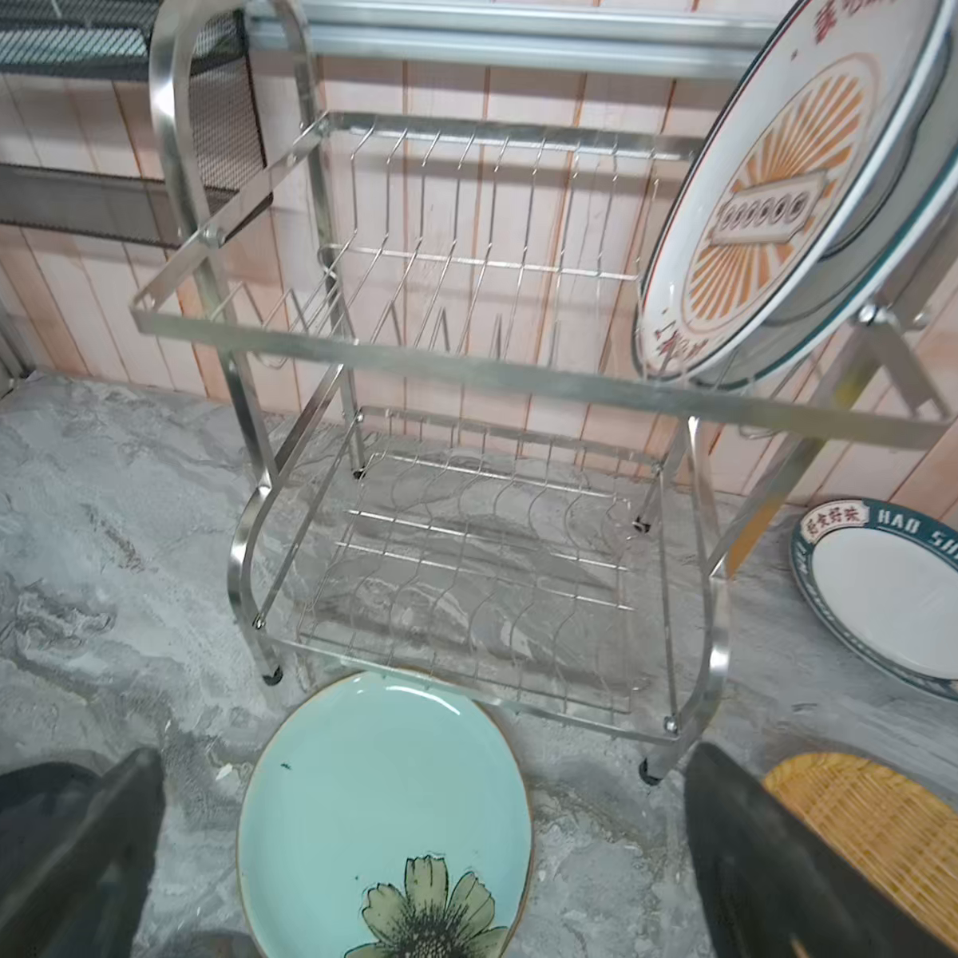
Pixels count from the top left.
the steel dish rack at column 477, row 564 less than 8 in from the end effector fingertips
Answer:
no
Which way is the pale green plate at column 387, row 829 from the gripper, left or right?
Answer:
I'm going with left.
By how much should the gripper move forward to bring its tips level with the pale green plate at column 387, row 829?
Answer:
Looks like 7 in.
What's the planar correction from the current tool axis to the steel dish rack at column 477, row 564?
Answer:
The gripper should go 2 in right and 9 in down.
